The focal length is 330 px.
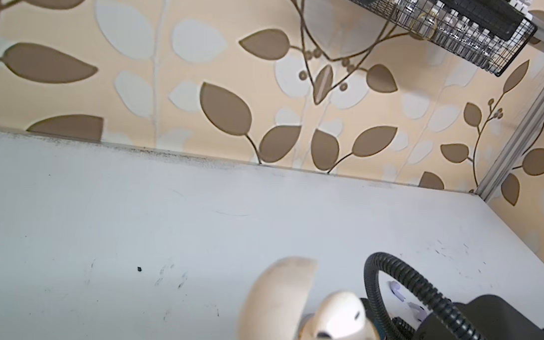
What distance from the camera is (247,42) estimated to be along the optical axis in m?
0.592

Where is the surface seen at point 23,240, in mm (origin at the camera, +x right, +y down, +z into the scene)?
(-268, 75, 432)

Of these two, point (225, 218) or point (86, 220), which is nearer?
point (86, 220)

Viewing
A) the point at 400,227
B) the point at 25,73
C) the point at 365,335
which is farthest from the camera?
the point at 400,227

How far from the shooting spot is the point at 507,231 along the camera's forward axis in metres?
0.738

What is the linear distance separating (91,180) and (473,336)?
533mm

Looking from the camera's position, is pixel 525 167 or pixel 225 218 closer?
pixel 225 218

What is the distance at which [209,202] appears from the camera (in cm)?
55.9

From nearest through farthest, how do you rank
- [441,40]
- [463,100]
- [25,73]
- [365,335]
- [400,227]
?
[365,335], [441,40], [25,73], [400,227], [463,100]

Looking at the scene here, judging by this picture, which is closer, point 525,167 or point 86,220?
point 86,220

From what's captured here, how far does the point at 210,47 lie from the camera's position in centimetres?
58.8

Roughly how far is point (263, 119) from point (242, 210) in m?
0.191

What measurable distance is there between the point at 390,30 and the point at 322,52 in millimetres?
140

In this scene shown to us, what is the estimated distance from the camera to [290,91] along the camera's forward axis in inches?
25.56

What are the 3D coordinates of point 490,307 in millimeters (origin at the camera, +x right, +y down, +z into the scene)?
(121, 72, 162)

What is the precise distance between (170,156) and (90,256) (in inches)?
9.10

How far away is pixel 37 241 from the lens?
17.09 inches

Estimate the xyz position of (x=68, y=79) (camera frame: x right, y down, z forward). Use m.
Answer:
(-0.297, -0.126, 0.587)

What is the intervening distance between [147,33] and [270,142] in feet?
0.879

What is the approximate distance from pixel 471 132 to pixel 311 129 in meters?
0.437

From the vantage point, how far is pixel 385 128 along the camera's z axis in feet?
2.392

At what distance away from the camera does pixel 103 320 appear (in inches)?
14.64

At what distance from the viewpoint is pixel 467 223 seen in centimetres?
71.5
